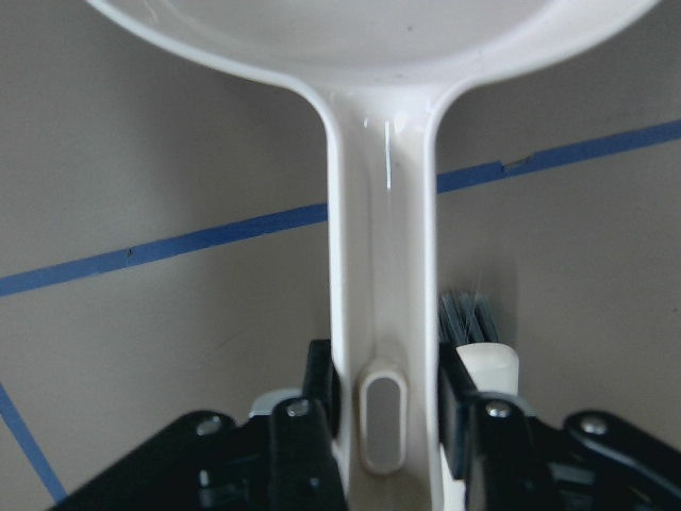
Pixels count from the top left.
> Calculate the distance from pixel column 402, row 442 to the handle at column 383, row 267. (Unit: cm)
Measured point to point, pixel column 402, row 442 and the handle at column 383, row 267 are 5.2 cm apart.
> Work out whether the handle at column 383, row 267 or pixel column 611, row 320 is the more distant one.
Measured from the camera, the farther of the handle at column 383, row 267 and pixel column 611, row 320 is pixel column 611, row 320.
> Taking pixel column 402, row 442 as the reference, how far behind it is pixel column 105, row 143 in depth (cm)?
Pixel column 105, row 143 is more remote from the camera than pixel column 402, row 442 by 7.7 cm.
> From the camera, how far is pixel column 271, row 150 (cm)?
Along the camera's viewing axis, pixel column 271, row 150 is 23.2 cm out.
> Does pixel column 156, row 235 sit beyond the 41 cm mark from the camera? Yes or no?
no
